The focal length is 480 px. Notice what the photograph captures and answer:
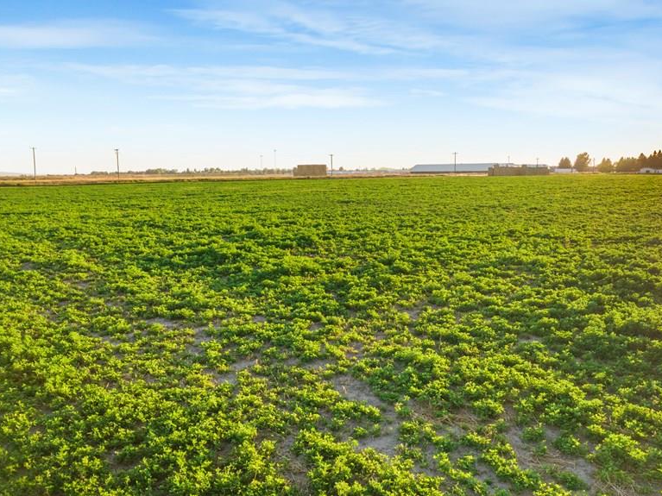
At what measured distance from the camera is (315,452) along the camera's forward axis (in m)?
8.22

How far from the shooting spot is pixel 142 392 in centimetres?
1027

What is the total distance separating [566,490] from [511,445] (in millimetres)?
1199

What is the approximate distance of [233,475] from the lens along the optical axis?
7.76m

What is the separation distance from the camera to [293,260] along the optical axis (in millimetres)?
19483

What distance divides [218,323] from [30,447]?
19.3 feet

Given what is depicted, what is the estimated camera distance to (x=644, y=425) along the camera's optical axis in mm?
8438

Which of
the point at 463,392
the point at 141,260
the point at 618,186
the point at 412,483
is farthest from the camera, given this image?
the point at 618,186

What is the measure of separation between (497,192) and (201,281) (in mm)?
32105

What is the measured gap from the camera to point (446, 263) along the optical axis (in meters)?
18.7

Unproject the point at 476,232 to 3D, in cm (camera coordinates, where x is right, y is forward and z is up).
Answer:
(723, 2350, 77)

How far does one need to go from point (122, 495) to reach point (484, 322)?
960 centimetres

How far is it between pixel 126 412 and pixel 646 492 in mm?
9139

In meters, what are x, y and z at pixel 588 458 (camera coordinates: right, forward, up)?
(4.30, 7.80, -3.52)

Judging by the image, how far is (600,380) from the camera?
10052 mm

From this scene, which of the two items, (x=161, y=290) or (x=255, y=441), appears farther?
(x=161, y=290)

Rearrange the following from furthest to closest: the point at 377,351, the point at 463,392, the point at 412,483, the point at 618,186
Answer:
the point at 618,186 → the point at 377,351 → the point at 463,392 → the point at 412,483

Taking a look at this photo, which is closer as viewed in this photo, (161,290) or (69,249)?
(161,290)

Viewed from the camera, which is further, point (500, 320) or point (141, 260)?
point (141, 260)

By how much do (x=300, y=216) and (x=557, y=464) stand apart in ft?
77.2

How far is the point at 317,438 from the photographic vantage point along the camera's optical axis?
8.55m

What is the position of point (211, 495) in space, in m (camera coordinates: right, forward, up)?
(-1.85, 7.54, -3.86)

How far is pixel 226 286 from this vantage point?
672 inches
